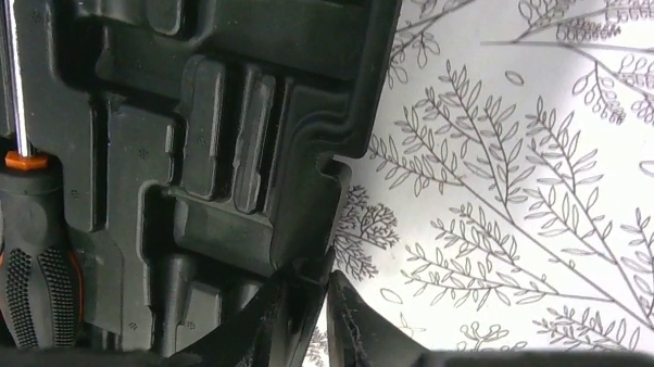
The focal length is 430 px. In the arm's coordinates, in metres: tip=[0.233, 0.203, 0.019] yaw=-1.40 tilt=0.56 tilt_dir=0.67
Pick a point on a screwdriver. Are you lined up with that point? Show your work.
Screwdriver: pixel (37, 267)
Going straight down, the gripper lands at: (308, 279)
Gap right in the image ≈ -0.106 m
Gap up in the image ≈ -0.003 m
Image right, in the arm's axes = (cos(yaw), sin(yaw)) = (cos(-1.40), sin(-1.40)) = (0.170, -0.985)
Image up, in the arm's axes = (-sin(yaw), cos(yaw)) = (0.985, 0.170)
Move = gap right × image right + gap up × image up = -0.106 × (0.170, -0.985) + (-0.003) × (0.985, 0.170) = (-0.021, 0.104) m
Target = tip + move = (0.233, 0.203) + (-0.021, 0.104) = (0.212, 0.307) m
Length of the move = √((-0.021)² + 0.104²) = 0.106 m
Lined up (within 0.02 m)? 0.106 ≥ 0.02, so no
